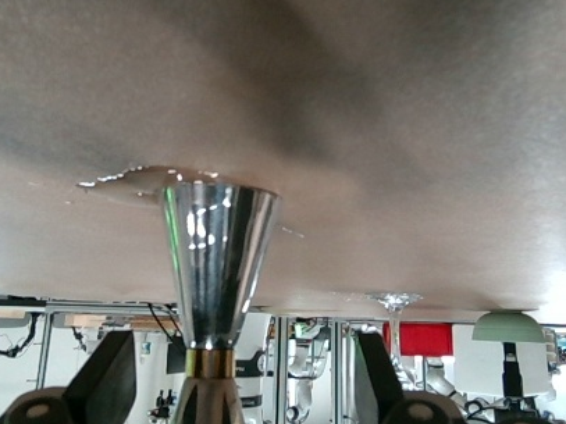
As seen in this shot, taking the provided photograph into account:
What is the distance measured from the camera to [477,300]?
0.75m

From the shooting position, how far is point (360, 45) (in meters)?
0.08

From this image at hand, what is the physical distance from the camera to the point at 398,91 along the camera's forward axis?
3.78 inches

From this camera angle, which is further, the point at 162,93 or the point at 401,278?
the point at 401,278

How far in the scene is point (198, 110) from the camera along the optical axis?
0.352ft

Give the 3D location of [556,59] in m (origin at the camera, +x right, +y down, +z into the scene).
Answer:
(0.043, -0.024, 0.083)

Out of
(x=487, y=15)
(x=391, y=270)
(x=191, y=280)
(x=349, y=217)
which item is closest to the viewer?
(x=487, y=15)

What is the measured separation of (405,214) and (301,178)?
62mm

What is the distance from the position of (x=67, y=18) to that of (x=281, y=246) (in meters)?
0.22

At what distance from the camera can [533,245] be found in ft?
0.86

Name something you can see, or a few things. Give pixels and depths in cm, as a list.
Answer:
- jigger (216,266): 16.6 cm

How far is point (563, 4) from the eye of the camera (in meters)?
0.07

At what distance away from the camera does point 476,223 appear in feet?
0.70

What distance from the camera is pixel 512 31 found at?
75mm

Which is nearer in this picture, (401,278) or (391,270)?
(391,270)

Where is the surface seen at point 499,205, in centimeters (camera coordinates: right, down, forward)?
(7.3, -0.2, 18.2)

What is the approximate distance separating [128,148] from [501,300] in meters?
0.69

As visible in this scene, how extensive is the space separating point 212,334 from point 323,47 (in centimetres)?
11.0
